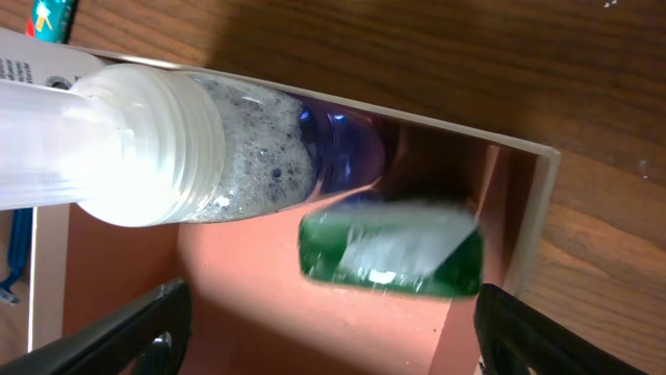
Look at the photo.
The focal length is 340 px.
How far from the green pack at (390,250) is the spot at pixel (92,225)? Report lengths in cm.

My estimate is 16.4 centimeters.

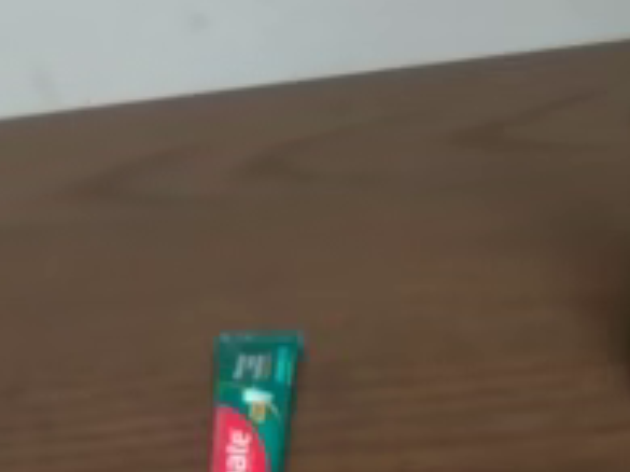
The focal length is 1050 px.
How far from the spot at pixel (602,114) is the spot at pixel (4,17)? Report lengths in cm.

My estimate is 32.8 centimeters.

